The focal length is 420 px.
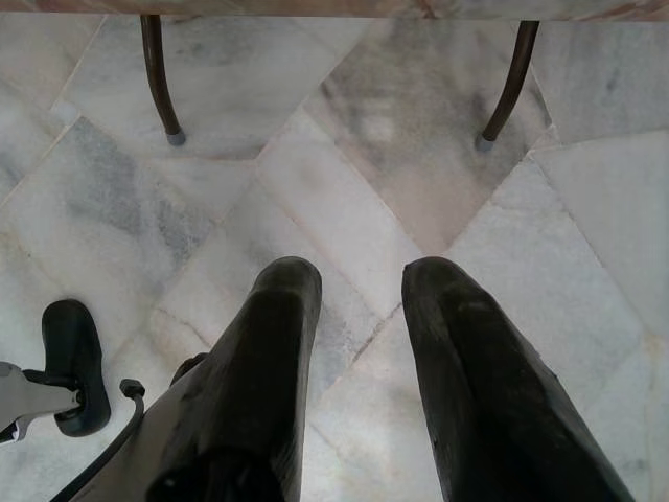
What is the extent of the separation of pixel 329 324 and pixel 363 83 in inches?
14.92

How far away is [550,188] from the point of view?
66.3 centimetres

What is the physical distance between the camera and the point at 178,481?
0.063 m

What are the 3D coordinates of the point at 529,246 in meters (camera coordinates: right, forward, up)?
(0.307, 0.659, -0.001)

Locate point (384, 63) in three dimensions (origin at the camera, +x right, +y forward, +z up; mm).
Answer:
(80, 663, 287)

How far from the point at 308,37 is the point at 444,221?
0.358 m

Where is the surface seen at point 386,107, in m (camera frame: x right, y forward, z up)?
(0.083, 0.661, 0.217)

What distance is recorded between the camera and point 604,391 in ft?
2.185

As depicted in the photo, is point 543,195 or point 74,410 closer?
point 74,410

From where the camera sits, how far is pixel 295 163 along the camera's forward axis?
2.141 ft

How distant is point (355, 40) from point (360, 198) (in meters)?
0.250

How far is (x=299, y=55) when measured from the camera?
2.165ft

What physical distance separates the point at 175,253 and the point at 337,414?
13.68 inches

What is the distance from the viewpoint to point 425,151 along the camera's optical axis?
2.161 feet

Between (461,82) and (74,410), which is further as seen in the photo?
(461,82)

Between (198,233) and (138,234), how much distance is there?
9.0 centimetres

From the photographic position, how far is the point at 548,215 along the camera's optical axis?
0.661 metres

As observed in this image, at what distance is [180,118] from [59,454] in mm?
531

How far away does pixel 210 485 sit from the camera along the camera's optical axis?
0.206 feet

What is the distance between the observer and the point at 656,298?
0.670 metres
